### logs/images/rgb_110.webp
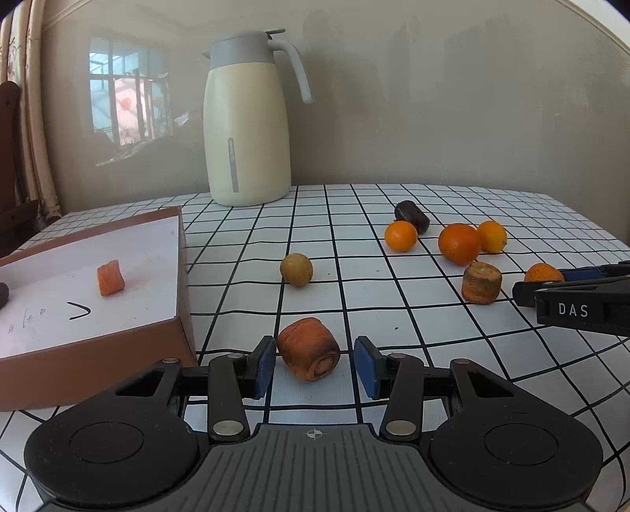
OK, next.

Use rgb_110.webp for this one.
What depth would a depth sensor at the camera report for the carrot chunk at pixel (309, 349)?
Approx. 14.1 cm
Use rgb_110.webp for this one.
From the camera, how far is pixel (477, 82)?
Approx. 42.8 cm
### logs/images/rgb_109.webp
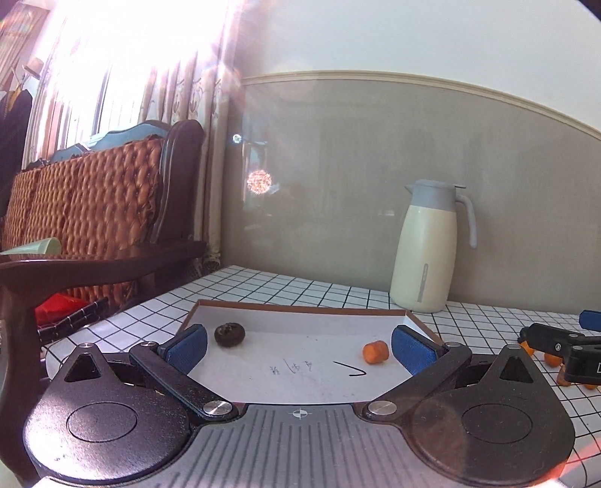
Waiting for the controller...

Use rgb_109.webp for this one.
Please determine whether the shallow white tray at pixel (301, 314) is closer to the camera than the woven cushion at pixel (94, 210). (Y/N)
Y
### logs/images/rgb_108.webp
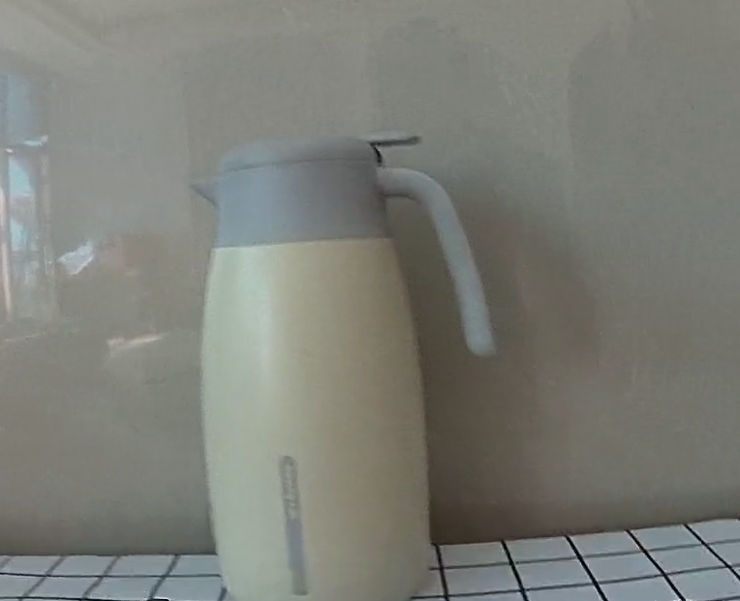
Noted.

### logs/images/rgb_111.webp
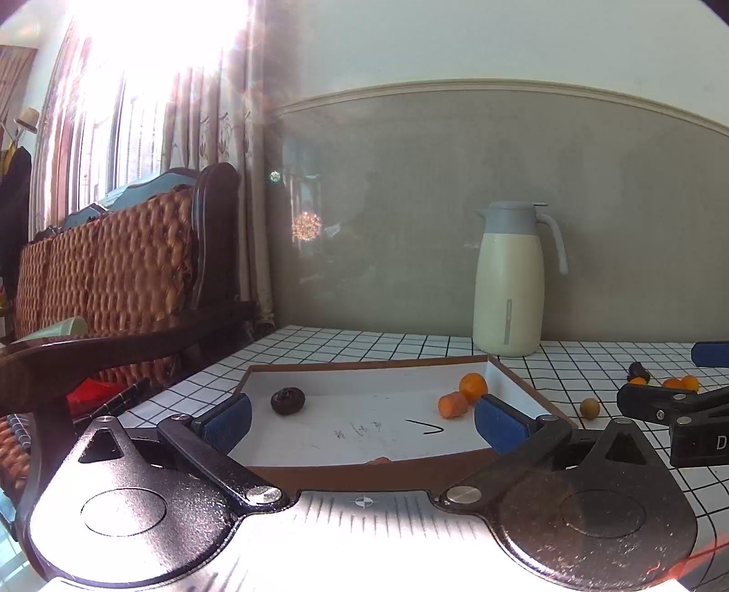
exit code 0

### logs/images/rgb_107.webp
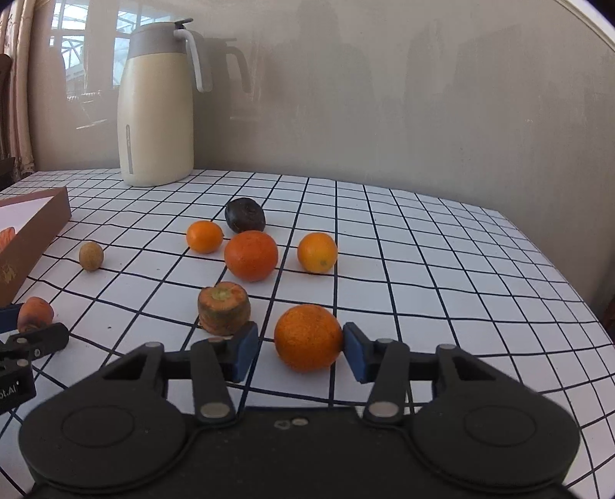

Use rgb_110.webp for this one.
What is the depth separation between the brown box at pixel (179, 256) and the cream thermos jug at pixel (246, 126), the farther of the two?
Approx. 16.6 cm
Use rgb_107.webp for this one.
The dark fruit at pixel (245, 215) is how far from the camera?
Approx. 28.0 cm
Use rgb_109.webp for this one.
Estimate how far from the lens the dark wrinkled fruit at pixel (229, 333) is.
Approx. 35.6 cm
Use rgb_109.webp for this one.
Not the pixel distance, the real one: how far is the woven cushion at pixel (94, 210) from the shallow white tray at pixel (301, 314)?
Approx. 71.7 cm
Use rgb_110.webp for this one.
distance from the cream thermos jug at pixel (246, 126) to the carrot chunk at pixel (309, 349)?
Approx. 33.9 cm
